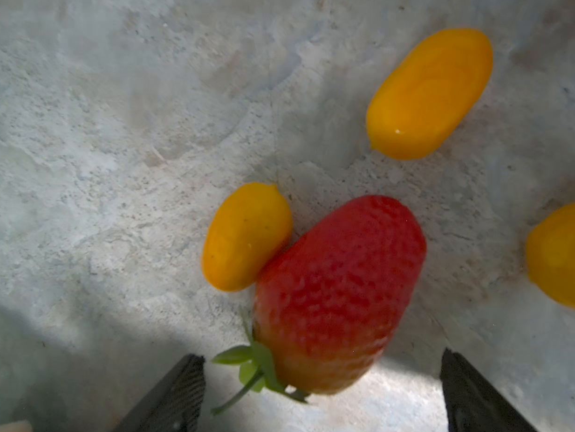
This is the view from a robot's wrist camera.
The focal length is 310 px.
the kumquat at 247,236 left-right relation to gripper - left
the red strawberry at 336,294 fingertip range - 2.9 centimeters
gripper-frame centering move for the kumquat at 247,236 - 2.1 centimeters to the left, 3.5 centimeters up
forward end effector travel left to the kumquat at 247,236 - 1.6 centimeters
